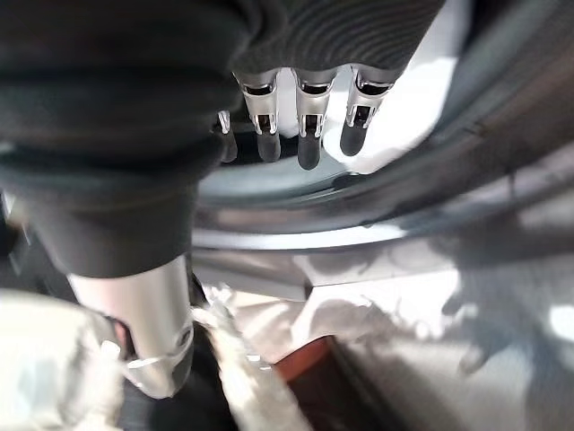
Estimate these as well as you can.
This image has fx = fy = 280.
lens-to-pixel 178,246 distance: 8.2 cm
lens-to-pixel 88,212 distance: 6.1 cm
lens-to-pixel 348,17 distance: 6.4 cm
